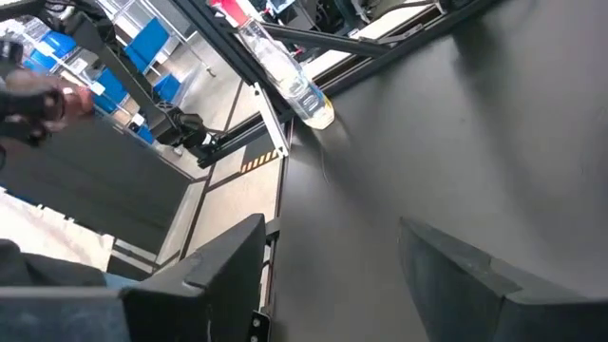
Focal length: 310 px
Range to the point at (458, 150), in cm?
36.0
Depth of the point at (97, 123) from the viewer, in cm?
241.3
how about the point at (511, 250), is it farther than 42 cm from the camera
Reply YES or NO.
NO.
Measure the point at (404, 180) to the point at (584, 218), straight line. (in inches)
6.8
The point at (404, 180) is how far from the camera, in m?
0.382
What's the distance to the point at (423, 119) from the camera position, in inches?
16.6
